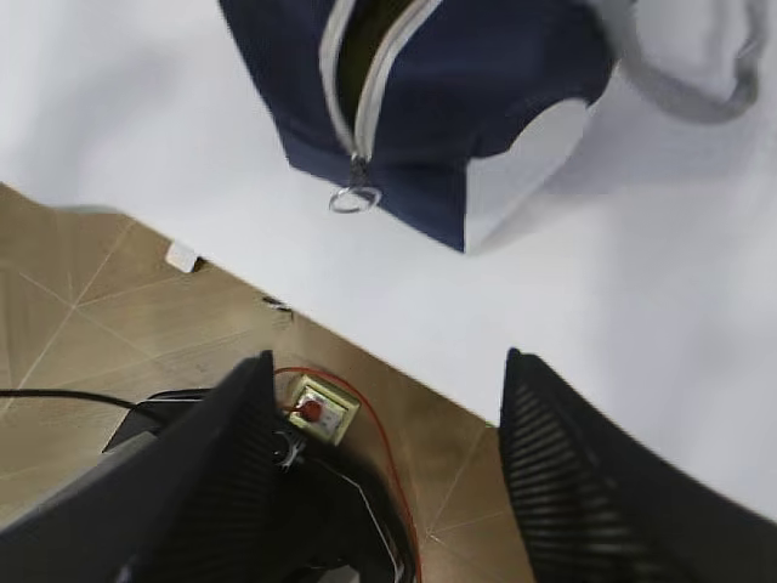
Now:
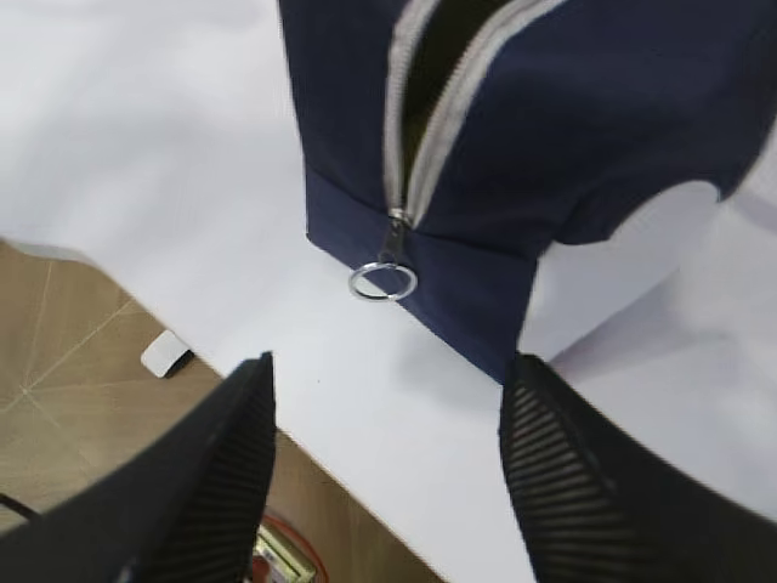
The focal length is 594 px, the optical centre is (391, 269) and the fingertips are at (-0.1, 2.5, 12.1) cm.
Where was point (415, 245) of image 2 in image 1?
[373, 172]
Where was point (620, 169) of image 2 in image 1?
[501, 112]
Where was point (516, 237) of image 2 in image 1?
[443, 159]
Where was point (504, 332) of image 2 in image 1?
[453, 219]
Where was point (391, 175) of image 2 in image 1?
[340, 133]
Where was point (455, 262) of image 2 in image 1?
[405, 180]
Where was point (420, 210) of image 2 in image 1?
[369, 153]
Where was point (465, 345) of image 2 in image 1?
[427, 232]
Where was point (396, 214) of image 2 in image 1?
[352, 155]
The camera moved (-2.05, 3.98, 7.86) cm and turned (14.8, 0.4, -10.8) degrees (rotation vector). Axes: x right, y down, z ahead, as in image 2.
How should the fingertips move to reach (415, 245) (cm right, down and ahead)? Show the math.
Same point in image 1: (373, 172)
Lens distortion: small
Without the rotation = (373, 172) rotated by (-14.8, -0.4, 10.8) degrees = (373, 324)
Disparity in y = 324 - 245 = 79 px
Pixels from centre = 324 - 269 = 55 px
Depth = (focal length * move down - pixels from centre * move ahead) / disparity = (594 * 3.98 - 55 * 7.86) / 79 = (2364.12 - 432.3) / 79 = 1931.82 / 79 = 24.5 cm
Right of the camera = (x - centre x) * depth / focal length = (415 - 391) * 24.5 / 594 = 1.0 cm
Down from the camera = (y - centre y) * depth / focal length = (245 - 269) * 24.5 / 594 = -1.0 cm
From the fingertips = (right, down, depth) - fingertips = (1.0, -1.0, 24.5) - (-0.1, 2.5, 12.1) = (1.1, -3.5, 12.4) cm
Would closing now pinch that exact spot? no
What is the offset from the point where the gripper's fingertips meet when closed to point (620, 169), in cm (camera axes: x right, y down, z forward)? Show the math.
Same point in image 1: (501, 112)
Lens distortion: small
Without the rotation = (501, 112) rotated by (-14.8, -0.4, 10.8) degrees = (506, 290)
Disparity in y = 290 - 169 = 121 px
Pixels from centre = 290 - 269 = 21 px
Depth = (focal length * move down - pixels from centre * move ahead) / disparity = (594 * 3.98 - 21 * 7.86) / 121 = (2364.12 - 165.06) / 121 = 2199.06 / 121 = 18.2 cm
Right of the camera = (x - centre x) * depth / focal length = (620 - 391) * 18.2 / 594 = 7.0 cm
Down from the camera = (y - centre y) * depth / focal length = (169 - 269) * 18.2 / 594 = -3.1 cm
From the fingertips = (right, down, depth) - fingertips = (7.0, -3.1, 18.2) - (-0.1, 2.5, 12.1) = (7.1, -5.6, 6.1) cm
Would closing now pinch that exact spot? no
